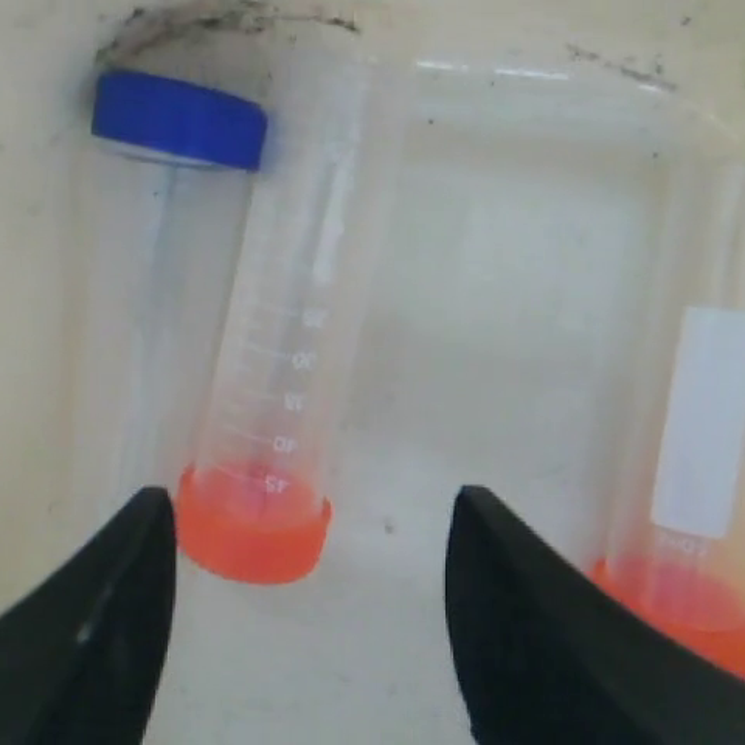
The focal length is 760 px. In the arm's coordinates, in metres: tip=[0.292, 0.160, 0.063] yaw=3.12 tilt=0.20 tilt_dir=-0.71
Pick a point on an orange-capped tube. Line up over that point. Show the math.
Orange-capped tube: at (255, 536)
Spot straight below the gripper: (349, 424)
Error right in the picture ≈ -0.017 m
Error up in the picture ≈ -0.017 m
Picture right, in the arm's axes = (cos(yaw), sin(yaw)) = (cos(3.12), sin(3.12)) = (-1.000, 0.022)
Picture up, in the arm's axes = (-sin(yaw), cos(yaw)) = (-0.022, -1.000)
Move = error right × picture right + error up × picture up = -0.017 × (-1.000, 0.022) + (-0.017) × (-0.022, -1.000) = (0.017, 0.017) m
Goal = tip + move = (0.292, 0.160) + (0.017, 0.017) = (0.309, 0.177) m
Distance to move = √(0.017² + 0.017²) = 0.024 m
Lined up before moving (within 0.02 m)? 0.024 ≥ 0.02, so no
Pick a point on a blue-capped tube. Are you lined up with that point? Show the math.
Blue-capped tube: at (180, 121)
Spot straight below the gripper: (349, 424)
Error right in the picture ≈ -0.031 m
Error up in the picture ≈ 0.064 m
Picture right, in the arm's axes = (cos(yaw), sin(yaw)) = (cos(3.12), sin(3.12)) = (-1.000, 0.022)
Picture up, in the arm's axes = (-sin(yaw), cos(yaw)) = (-0.022, -1.000)
Move = error right × picture right + error up × picture up = -0.031 × (-1.000, 0.022) + 0.064 × (-0.022, -1.000) = (0.030, -0.065) m
Goal = tip + move = (0.292, 0.160) + (0.030, -0.065) = (0.322, 0.095) m
Distance to move = √(0.030² + (-0.065)²) = 0.072 m
Lined up (within 0.02 m)? 0.072 ≥ 0.02, so no
